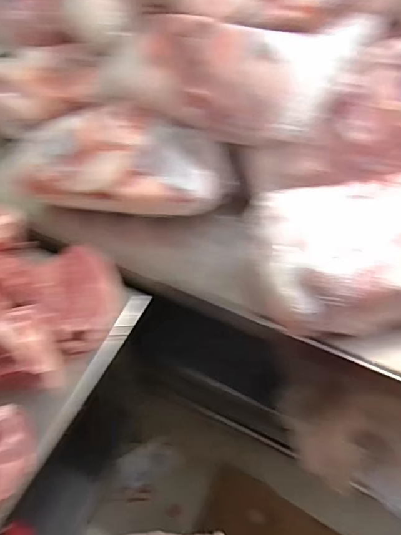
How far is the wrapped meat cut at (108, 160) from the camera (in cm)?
70.9
